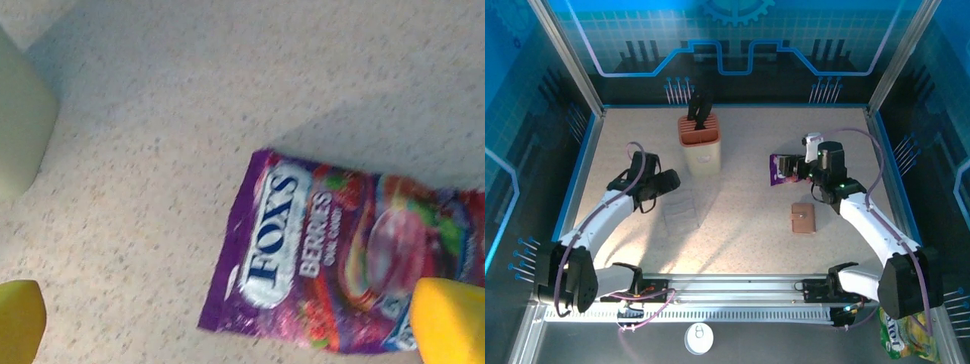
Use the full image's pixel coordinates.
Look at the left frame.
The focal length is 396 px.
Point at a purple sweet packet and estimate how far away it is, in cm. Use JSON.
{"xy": [350, 260], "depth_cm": 22.7}
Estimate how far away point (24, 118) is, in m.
0.33
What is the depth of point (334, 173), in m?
0.26
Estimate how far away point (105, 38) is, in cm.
42.8
